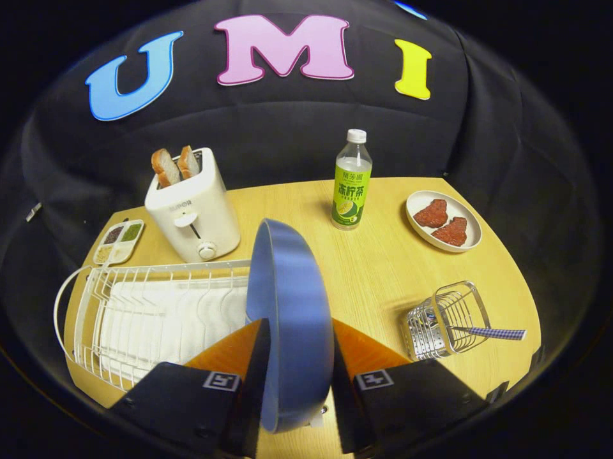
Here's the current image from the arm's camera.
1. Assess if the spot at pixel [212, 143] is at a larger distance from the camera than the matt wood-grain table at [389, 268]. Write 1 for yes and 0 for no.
1
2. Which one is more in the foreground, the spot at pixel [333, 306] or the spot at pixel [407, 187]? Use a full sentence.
Of the two, the spot at pixel [333, 306] and the spot at pixel [407, 187], the one nearest the camera is the spot at pixel [333, 306].
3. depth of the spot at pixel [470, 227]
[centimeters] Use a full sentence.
Relative to the camera, the spot at pixel [470, 227] sits at a depth of 38.8 centimeters.
